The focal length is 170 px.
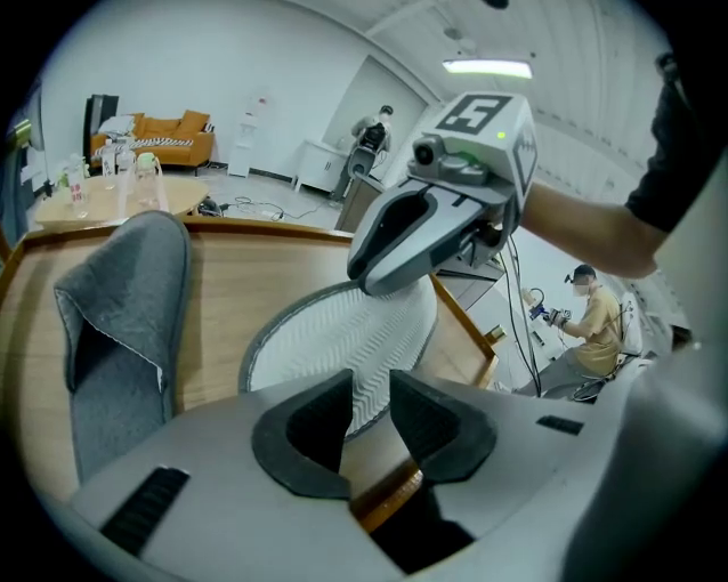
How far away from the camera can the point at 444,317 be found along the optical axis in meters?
0.262

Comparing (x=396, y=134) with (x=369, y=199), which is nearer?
(x=369, y=199)

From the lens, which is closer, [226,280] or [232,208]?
[226,280]

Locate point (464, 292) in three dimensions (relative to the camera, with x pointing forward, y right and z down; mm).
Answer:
(621, 398, 8)

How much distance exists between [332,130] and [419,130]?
166.8 cm

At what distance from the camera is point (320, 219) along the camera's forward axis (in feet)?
6.242

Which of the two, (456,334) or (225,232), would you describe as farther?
(456,334)

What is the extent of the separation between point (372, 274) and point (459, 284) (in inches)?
19.45

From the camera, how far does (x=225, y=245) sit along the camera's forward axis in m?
0.154

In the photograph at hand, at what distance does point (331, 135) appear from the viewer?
7.022 ft

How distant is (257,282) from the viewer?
152 mm

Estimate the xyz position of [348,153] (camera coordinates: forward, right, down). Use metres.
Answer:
(2.254, -0.252, -2.144)

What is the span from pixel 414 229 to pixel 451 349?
0.615ft

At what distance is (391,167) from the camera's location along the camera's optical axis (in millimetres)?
2975

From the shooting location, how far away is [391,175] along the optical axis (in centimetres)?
304.7

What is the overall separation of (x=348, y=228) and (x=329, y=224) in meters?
1.477

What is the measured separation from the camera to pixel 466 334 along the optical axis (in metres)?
0.259
